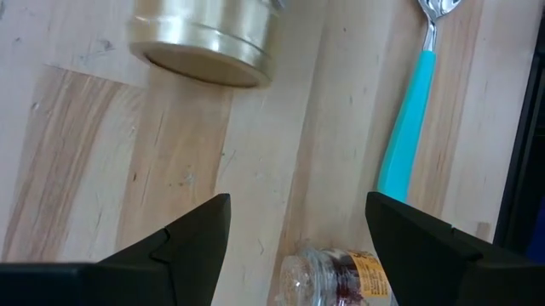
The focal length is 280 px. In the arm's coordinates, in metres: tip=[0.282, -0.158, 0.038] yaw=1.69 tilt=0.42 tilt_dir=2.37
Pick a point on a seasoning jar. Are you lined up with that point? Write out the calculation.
Seasoning jar: pixel (329, 277)
Where the gripper would land: (263, 181)
Gap right in the picture ≈ 0.026 m
Gap up in the picture ≈ -0.045 m
Picture right, in the arm's axes = (cos(yaw), sin(yaw)) = (cos(1.69), sin(1.69)) = (-0.119, 0.993)
Picture up, in the arm's axes = (-sin(yaw), cos(yaw)) = (-0.993, -0.119)
Move = gap right * picture right + gap up * picture up = 0.026 * (-0.119, 0.993) + (-0.045) * (-0.993, -0.119) = (0.042, 0.031) m
Target = tip + move = (0.282, -0.158) + (0.042, 0.031) = (0.324, -0.127) m
Length of the move = sqrt(0.042^2 + 0.031^2) = 0.052 m
Lined up (within 0.02 m)? 0.052 >= 0.02, so no
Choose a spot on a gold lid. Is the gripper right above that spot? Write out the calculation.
Gold lid: pixel (207, 38)
Where the gripper would land: (263, 181)
Gap right in the picture ≈ -0.034 m
Gap up in the picture ≈ 0.063 m
Picture right, in the arm's axes = (cos(yaw), sin(yaw)) = (cos(1.69), sin(1.69)) = (-0.119, 0.993)
Picture up, in the arm's axes = (-sin(yaw), cos(yaw)) = (-0.993, -0.119)
Move = gap right * picture right + gap up * picture up = -0.034 * (-0.119, 0.993) + 0.063 * (-0.993, -0.119) = (-0.059, -0.041) m
Target = tip + move = (0.282, -0.158) + (-0.059, -0.041) = (0.223, -0.199) m
Length of the move = sqrt((-0.059)^2 + (-0.041)^2) = 0.072 m
Lined up (within 0.02 m)? 0.072 >= 0.02, so no
